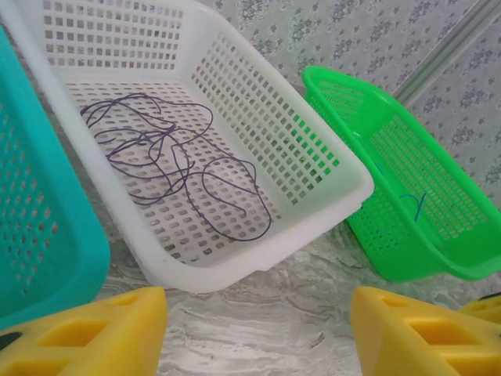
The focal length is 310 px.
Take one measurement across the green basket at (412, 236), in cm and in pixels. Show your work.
True size ≈ 31.3 cm
Edge pixels: (306, 89), (471, 279)
Apparent size = √((471 − 306)² + (279 − 89)²) = 252 px
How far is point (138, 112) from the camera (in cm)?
36.3
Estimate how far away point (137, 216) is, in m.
0.169
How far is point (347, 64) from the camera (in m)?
0.706
